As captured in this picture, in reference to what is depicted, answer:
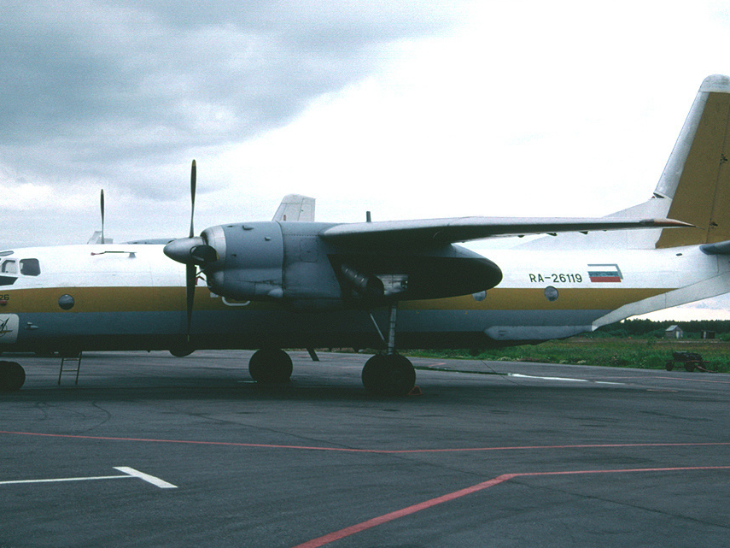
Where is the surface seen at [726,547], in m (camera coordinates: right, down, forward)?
(2.77, 2.10, 5.83)

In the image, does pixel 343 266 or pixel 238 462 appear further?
pixel 343 266

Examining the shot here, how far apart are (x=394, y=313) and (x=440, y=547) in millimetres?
13523

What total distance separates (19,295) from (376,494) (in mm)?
13561

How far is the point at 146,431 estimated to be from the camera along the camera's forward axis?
39.2 ft

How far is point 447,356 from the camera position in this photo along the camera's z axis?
4895cm

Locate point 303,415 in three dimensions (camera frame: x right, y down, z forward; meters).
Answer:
(-1.15, 2.66, 14.44)

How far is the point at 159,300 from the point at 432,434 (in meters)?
9.30

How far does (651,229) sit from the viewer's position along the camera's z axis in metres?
23.5

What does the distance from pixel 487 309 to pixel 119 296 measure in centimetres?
968

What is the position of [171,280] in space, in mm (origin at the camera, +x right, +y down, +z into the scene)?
(-4755, 174, 19088)

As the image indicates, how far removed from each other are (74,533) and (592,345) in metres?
70.8

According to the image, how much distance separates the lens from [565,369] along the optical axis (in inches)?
1298

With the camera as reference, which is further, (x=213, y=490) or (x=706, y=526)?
(x=213, y=490)

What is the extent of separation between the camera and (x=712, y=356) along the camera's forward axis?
150ft

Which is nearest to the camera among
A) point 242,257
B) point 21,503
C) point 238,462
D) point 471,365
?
point 21,503

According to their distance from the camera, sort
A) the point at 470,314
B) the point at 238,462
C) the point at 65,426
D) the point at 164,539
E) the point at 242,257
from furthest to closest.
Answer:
the point at 470,314 → the point at 242,257 → the point at 65,426 → the point at 238,462 → the point at 164,539

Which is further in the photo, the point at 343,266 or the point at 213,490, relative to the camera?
the point at 343,266

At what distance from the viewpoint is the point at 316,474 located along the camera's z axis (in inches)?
338

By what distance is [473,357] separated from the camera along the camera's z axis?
46703 mm

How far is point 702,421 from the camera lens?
14.5 meters

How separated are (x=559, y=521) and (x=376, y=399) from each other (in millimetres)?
11819

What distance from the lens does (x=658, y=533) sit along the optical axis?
6.22 meters
